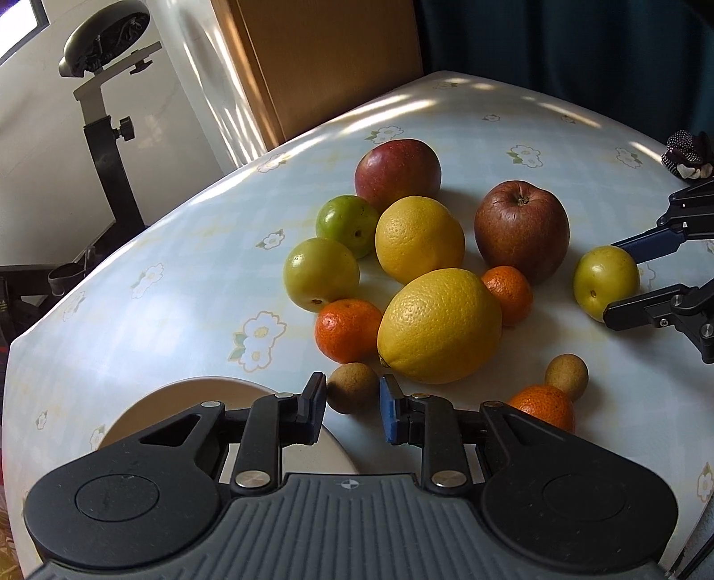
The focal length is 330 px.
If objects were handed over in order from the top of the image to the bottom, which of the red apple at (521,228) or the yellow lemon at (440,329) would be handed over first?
the red apple
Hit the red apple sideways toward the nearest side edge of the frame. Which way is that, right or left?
right
